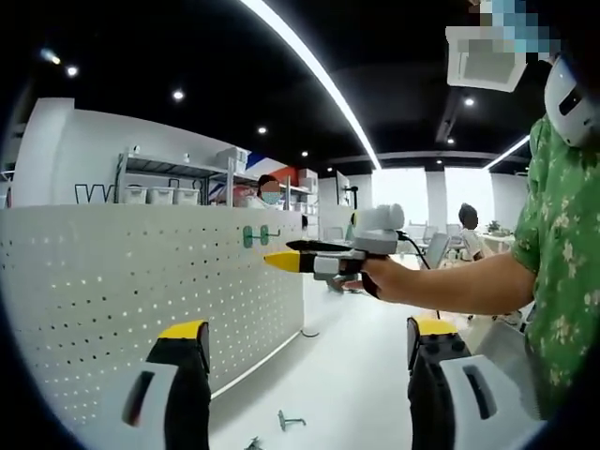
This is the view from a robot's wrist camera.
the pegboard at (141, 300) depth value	18.6 cm
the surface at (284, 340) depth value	49.0 cm
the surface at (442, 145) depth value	372.7 cm
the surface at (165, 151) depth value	212.1 cm
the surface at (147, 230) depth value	20.3 cm
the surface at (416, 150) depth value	402.7 cm
